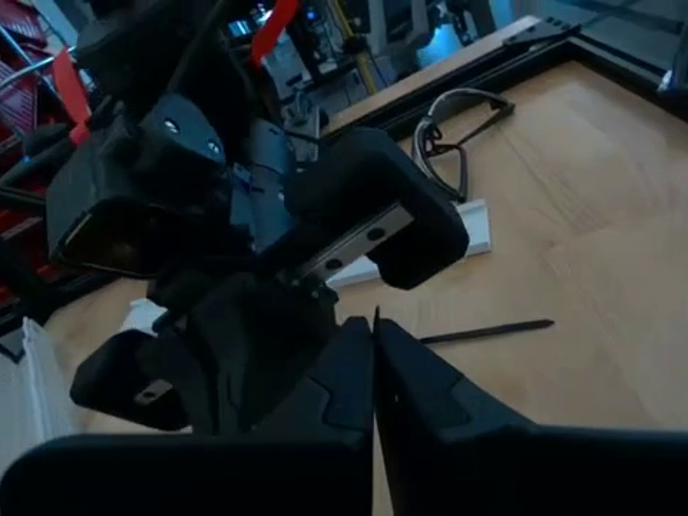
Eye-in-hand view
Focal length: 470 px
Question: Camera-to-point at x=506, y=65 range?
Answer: 0.504 metres

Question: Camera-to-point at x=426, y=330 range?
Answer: 0.305 metres

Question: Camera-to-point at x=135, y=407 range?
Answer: 0.224 metres

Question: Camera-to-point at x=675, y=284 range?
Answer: 0.250 metres

